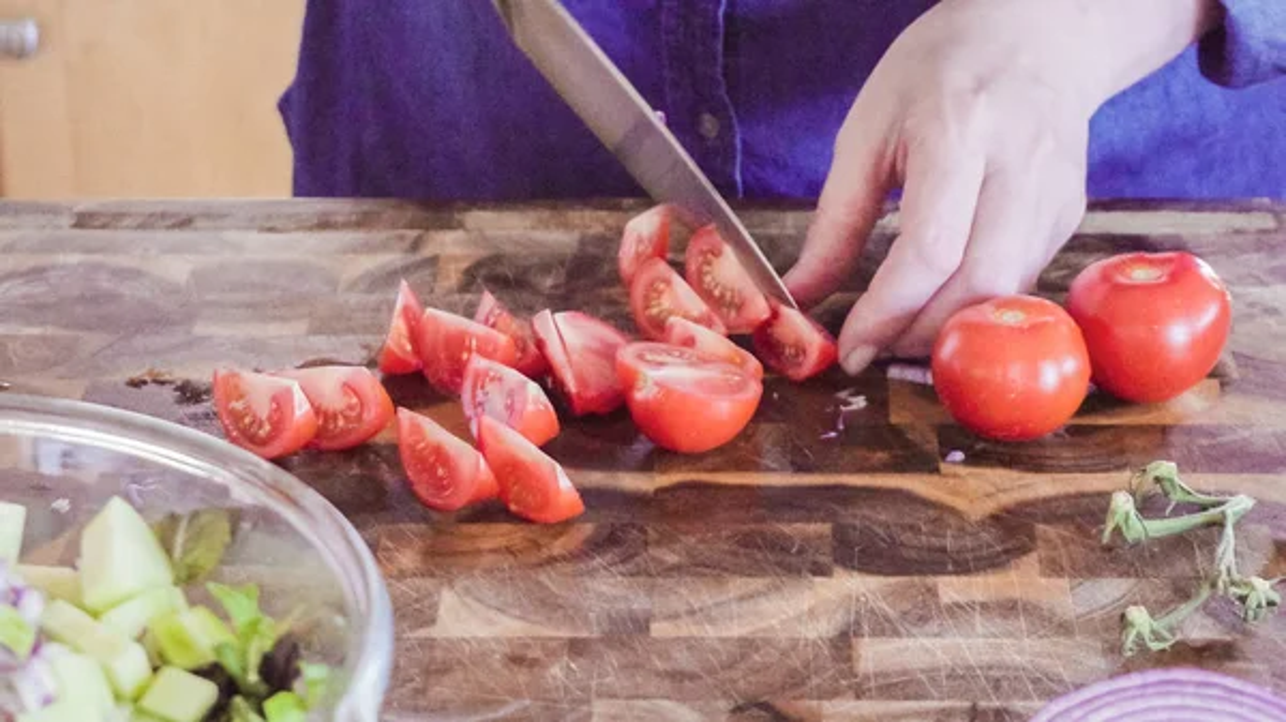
[INFO] range the whole red tomato seen at (1152, 322) to the spot at (931, 498): 11 centimetres
[INFO] measured depth of the whole red tomato seen at (1152, 322): 97 centimetres
[INFO] range the tomato slice seen at (686, 397) to the green vegetable piece seen at (121, 558): 23 centimetres
